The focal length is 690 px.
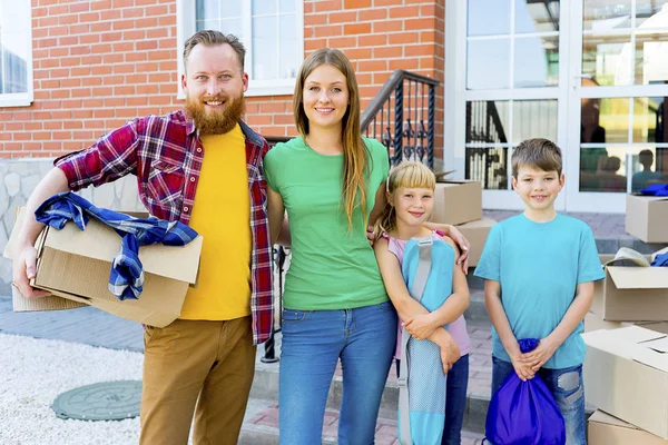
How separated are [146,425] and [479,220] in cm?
298

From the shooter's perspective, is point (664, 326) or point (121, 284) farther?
point (664, 326)

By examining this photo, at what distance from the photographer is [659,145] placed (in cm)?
534

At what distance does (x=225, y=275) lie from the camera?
208 centimetres

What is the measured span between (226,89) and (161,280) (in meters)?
0.61

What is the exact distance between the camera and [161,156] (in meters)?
2.05

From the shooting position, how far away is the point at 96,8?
6.65 metres

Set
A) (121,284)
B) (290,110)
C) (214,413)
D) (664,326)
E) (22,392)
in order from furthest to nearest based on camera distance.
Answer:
(290,110), (22,392), (664,326), (214,413), (121,284)

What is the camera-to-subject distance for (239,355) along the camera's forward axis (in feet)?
7.04

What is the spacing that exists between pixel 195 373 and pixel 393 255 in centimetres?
71

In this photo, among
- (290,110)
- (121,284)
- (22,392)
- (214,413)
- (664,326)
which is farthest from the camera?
(290,110)

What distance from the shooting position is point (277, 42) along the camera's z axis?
6.18 meters

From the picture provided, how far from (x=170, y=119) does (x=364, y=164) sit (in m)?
0.61

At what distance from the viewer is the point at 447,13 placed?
565 cm

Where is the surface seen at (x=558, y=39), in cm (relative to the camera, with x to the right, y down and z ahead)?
(179, -146, 553)

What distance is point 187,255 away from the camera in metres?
1.90

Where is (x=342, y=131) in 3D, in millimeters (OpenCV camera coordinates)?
(27, -289, 2209)

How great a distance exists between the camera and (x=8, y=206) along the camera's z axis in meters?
6.82

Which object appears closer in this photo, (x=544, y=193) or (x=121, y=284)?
(x=121, y=284)

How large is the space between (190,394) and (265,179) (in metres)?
0.69

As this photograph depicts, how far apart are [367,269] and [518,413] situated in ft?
2.31

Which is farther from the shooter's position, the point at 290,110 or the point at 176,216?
the point at 290,110

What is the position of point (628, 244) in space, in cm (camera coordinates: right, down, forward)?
(184, 14, 433)
